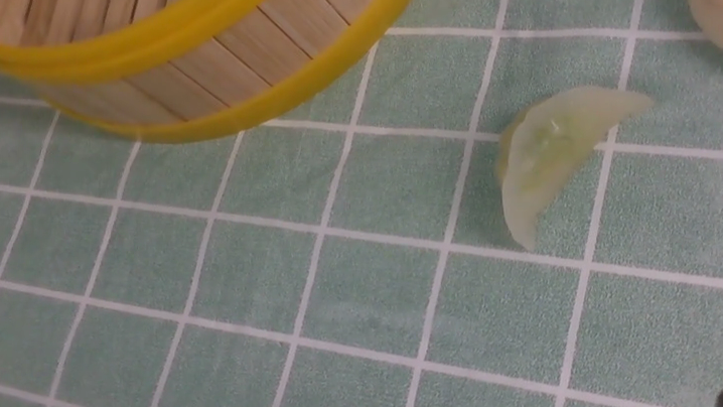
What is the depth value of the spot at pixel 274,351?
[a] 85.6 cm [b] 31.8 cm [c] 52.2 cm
b
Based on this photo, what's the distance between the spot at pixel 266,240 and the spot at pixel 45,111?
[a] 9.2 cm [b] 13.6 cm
b
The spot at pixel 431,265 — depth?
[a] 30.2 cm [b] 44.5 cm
a
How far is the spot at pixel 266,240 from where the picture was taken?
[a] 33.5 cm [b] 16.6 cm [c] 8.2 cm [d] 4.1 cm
a
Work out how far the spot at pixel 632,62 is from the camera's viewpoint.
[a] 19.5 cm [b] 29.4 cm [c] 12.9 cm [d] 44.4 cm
b
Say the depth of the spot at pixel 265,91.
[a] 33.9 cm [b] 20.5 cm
a
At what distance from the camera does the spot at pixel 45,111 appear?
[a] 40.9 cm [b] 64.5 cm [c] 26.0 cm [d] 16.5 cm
a
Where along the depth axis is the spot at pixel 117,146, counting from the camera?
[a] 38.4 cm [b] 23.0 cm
a
